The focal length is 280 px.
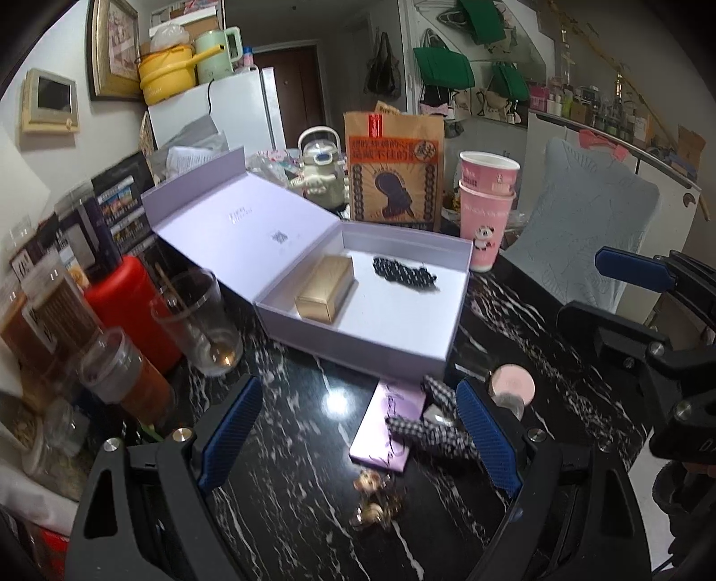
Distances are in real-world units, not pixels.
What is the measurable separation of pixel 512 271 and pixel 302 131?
3874mm

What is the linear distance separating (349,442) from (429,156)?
15.60 inches

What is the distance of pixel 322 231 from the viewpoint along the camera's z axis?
1.365 feet

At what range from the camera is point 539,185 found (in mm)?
1331

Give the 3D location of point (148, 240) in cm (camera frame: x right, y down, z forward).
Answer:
(-31.7, -9.5, 32.2)

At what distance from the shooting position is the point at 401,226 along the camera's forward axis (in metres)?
0.447

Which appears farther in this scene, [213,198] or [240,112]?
[240,112]

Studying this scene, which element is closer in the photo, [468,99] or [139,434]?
[139,434]

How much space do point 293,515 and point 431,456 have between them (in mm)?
137

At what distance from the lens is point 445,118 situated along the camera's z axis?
1606 millimetres

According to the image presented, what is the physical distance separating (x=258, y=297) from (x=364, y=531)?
0.275 m

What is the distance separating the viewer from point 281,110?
2.990m

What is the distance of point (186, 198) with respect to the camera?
0.359 m

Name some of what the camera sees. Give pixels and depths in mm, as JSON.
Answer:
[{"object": "black marble counter", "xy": [287, 514], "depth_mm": 185}, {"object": "purple card", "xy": [375, 433], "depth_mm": 227}, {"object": "small brown trinket", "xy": [376, 496], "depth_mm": 180}]

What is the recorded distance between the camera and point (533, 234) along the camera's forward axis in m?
0.759

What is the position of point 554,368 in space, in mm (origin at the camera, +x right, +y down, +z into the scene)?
(239, 81, 263)

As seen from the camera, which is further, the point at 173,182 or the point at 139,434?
the point at 173,182

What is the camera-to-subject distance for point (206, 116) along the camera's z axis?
0.451 meters
